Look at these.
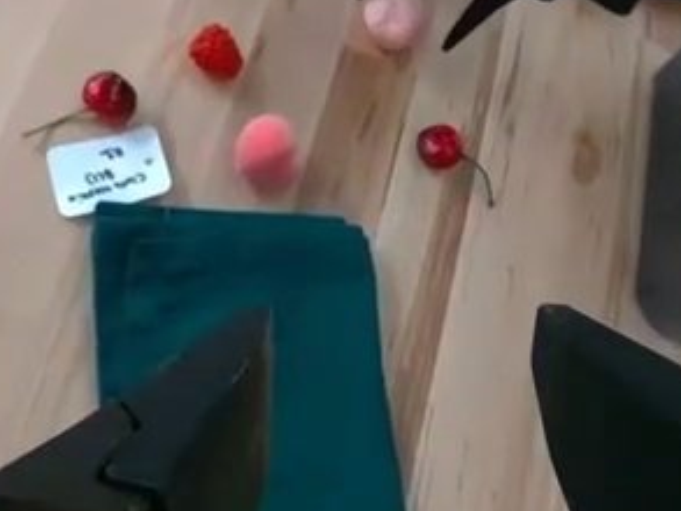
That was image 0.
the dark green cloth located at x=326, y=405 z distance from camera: 332 mm
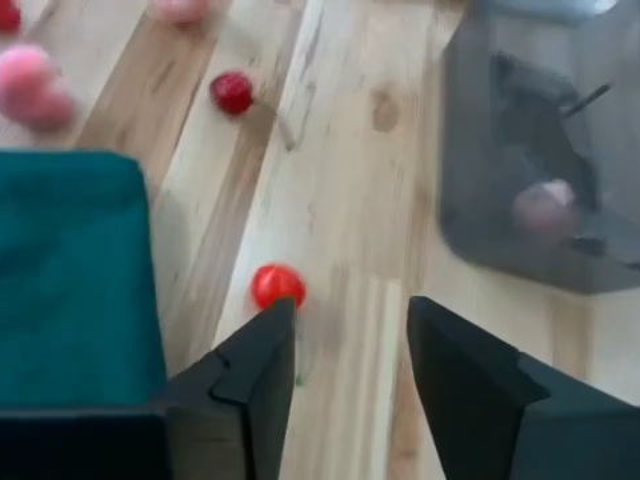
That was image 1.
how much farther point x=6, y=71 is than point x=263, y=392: 115 mm
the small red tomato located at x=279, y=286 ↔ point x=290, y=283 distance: 5 mm
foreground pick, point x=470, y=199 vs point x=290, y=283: Point x=290, y=283
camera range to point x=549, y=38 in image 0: 444 mm
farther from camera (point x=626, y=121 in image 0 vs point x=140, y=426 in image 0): Point x=626, y=121 in image 0
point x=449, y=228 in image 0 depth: 388 mm
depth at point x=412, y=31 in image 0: 390 mm
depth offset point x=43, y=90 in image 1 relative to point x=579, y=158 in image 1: -127 mm
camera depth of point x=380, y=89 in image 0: 398 mm
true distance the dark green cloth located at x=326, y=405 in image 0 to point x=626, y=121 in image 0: 255 mm
